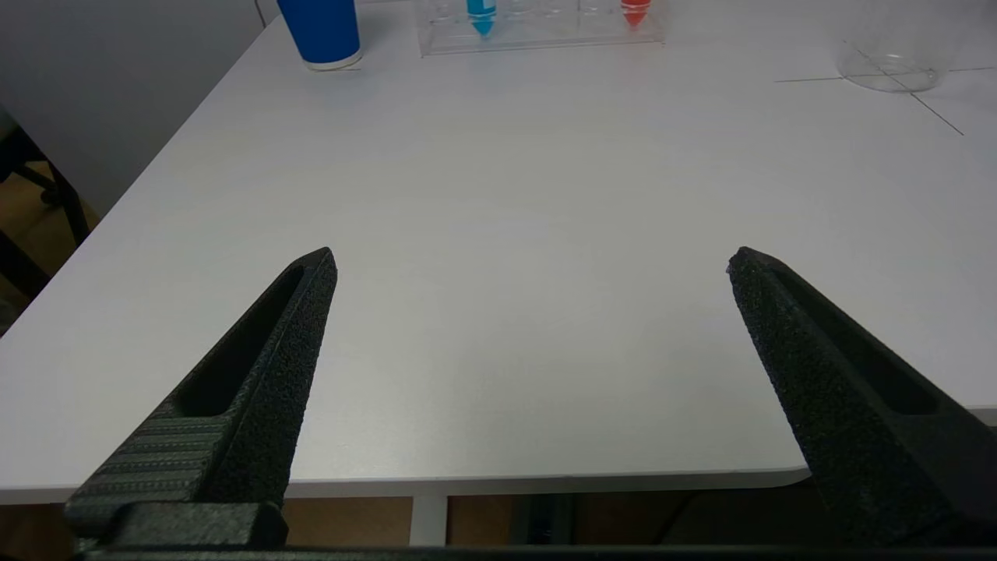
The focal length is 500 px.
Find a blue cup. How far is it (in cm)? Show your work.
Location: (327, 47)
Edge pixels: (292, 36), (357, 31)
Size in the image = sqrt((357 - 292)**2 + (36 - 31)**2) = 65 px
Real size ~ 6.1 cm
Depth = focal length * real size / size in the image = 500 * 6.1 / 65 = 46.9 cm
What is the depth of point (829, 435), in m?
0.083
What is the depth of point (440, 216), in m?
0.324
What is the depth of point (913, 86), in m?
0.395
